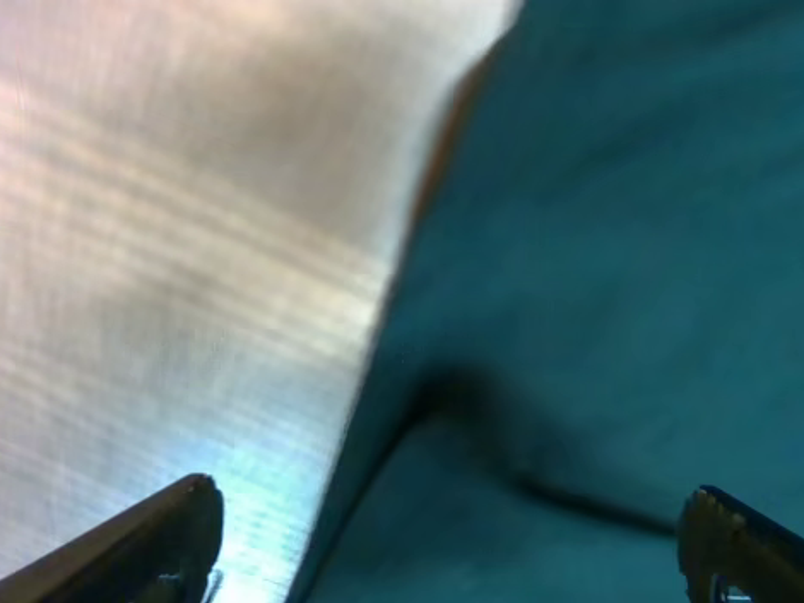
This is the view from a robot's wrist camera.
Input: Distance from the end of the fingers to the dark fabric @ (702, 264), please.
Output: 4.3 inches
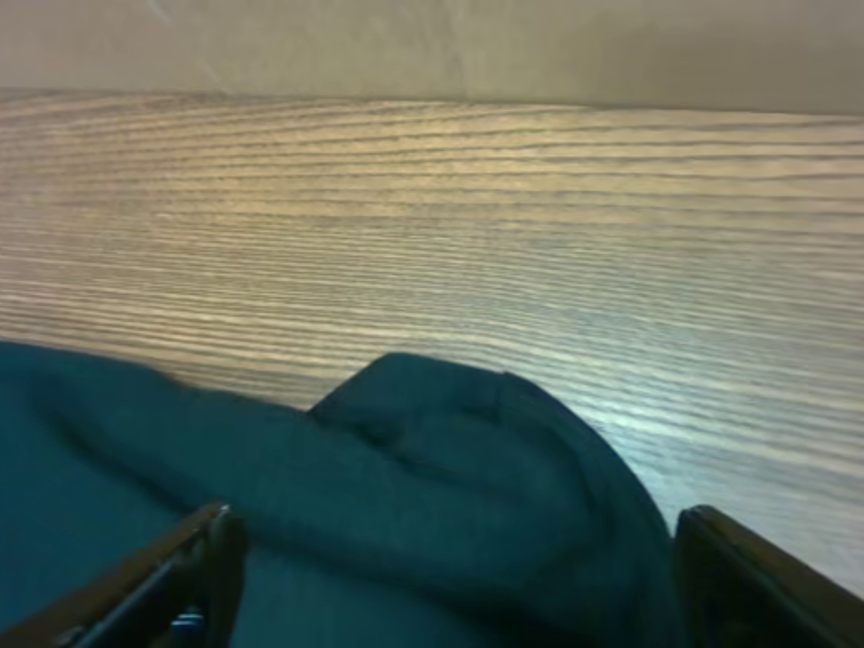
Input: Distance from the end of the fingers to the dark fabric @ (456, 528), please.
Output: 4.9 inches
